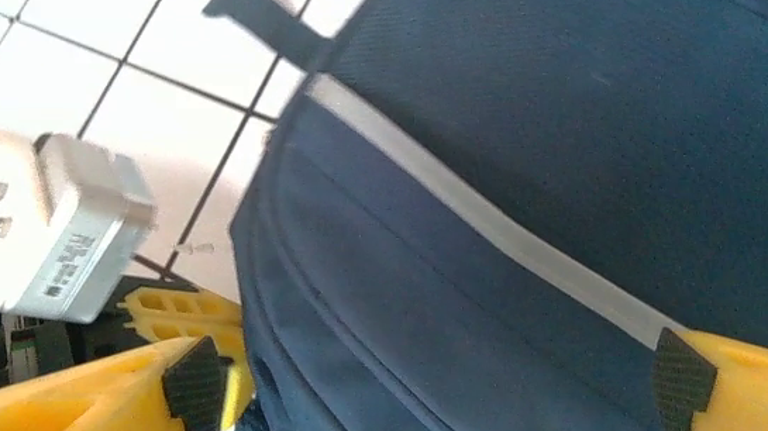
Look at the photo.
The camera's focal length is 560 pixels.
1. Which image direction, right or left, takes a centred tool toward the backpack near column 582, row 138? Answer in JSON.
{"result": "right"}
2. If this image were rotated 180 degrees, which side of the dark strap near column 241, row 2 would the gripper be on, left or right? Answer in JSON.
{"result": "left"}
